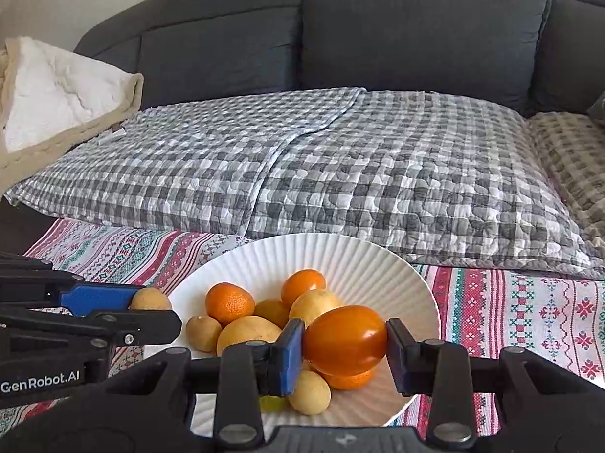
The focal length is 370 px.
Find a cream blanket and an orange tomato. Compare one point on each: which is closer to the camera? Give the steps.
Cream blanket: pixel (47, 121), depth ≈ 81.6 cm
Orange tomato: pixel (346, 341), depth ≈ 13.0 cm
Compare the depths: 13.0 < 81.6
Closer: orange tomato
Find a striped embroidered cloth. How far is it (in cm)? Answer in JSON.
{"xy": [571, 321], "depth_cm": 24.9}
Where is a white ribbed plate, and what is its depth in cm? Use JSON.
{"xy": [365, 273], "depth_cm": 29.4}
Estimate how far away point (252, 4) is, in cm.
81.6
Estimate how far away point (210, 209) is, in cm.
40.7
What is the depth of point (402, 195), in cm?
35.9
